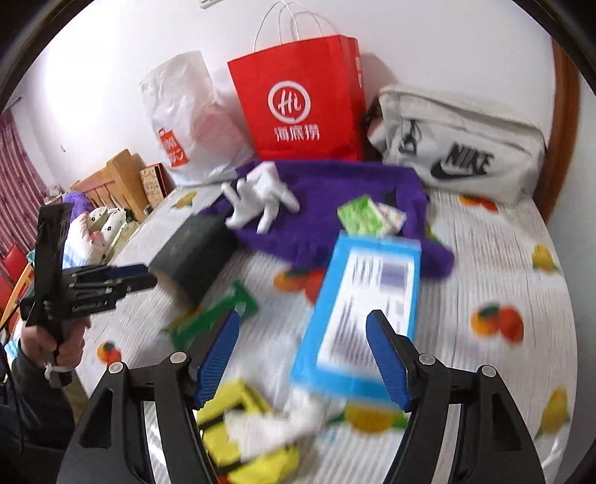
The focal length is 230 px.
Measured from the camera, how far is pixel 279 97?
1.150ft

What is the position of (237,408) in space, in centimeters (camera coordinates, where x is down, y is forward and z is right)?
(14.3, 16.9, -6.0)

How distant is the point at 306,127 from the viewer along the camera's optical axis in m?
0.383

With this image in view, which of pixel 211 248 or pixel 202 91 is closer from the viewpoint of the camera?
pixel 211 248

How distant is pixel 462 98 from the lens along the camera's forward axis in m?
0.262

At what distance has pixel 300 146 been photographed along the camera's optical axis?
420 millimetres

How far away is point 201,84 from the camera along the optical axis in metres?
0.338

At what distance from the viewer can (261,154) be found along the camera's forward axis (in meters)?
0.476

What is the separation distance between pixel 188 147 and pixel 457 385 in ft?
1.754

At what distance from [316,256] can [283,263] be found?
55 mm

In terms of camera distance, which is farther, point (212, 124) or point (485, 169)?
point (212, 124)

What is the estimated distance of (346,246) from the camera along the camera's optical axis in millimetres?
227

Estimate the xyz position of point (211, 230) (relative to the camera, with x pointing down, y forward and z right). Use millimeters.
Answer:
(-30, 290, -123)

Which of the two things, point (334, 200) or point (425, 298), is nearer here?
point (425, 298)

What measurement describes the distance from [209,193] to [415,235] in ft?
1.438

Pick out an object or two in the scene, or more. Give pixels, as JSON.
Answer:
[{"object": "yellow packet", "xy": [268, 465]}]

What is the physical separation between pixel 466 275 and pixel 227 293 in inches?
12.41

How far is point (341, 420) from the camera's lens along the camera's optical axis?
167 millimetres
